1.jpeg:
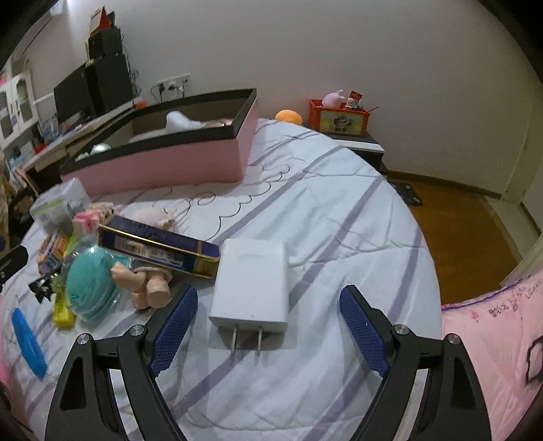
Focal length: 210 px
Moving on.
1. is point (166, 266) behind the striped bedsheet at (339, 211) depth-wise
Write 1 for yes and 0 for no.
0
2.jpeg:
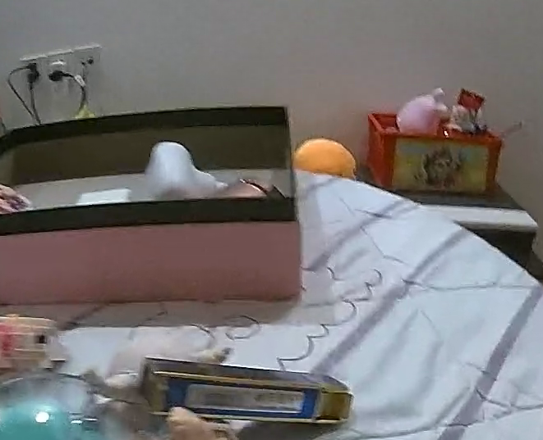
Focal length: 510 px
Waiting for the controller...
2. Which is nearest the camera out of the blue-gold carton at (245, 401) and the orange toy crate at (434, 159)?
blue-gold carton
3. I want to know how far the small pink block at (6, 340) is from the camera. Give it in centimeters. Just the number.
19.4
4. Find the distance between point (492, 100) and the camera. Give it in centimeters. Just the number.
134.6
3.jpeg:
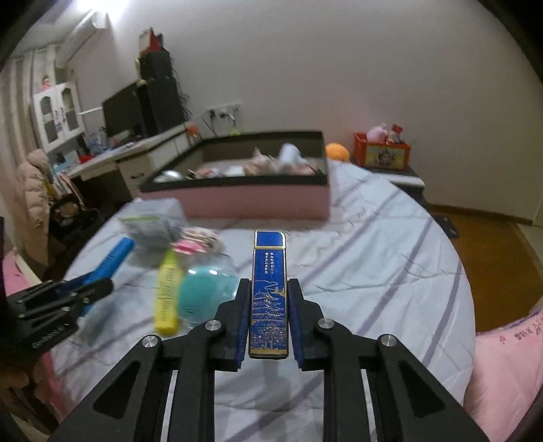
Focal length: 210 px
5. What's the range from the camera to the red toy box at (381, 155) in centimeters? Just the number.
98.8
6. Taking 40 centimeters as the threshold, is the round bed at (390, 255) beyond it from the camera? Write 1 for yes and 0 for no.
0
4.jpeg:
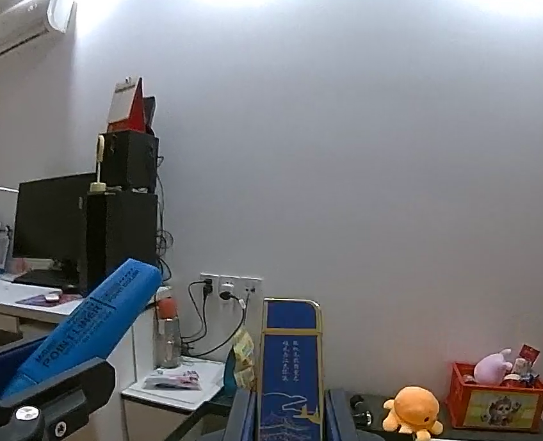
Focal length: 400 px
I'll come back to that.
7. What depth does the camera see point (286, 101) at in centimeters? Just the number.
140.7
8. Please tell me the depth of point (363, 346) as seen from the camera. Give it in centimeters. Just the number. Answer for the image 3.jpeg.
6.3
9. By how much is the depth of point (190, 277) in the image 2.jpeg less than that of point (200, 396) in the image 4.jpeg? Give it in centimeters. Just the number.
86.7
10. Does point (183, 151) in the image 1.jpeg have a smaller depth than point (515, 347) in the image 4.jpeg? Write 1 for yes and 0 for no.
1
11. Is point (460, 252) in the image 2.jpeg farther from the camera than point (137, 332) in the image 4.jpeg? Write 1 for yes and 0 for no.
0
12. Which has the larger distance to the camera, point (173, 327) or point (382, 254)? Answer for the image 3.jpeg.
point (382, 254)
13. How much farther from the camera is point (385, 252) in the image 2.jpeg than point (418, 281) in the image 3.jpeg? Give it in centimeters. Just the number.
15.7
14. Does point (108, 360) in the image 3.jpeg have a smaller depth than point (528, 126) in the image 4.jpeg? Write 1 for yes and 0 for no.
1
